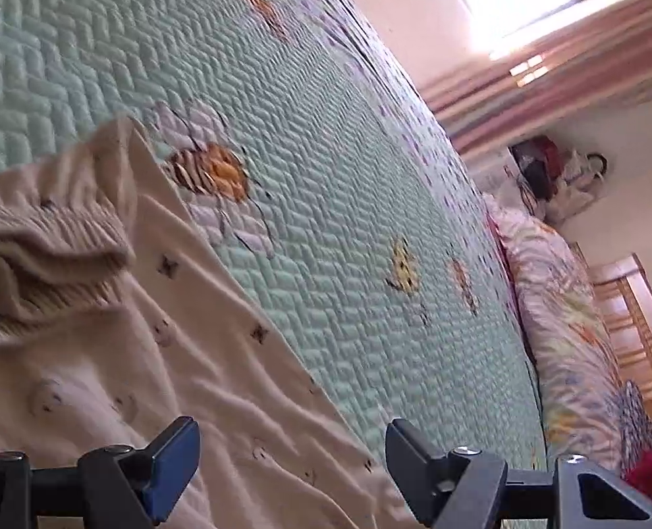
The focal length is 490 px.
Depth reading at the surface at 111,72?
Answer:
31.5 centimetres
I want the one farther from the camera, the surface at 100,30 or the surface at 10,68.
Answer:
the surface at 100,30
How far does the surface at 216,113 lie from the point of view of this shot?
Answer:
41.7 centimetres
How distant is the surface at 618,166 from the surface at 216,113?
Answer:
278.2 centimetres
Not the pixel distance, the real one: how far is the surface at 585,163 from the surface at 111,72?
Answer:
271.0 centimetres
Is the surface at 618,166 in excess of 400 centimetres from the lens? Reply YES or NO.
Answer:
NO
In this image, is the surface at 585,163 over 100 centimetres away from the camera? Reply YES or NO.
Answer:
YES
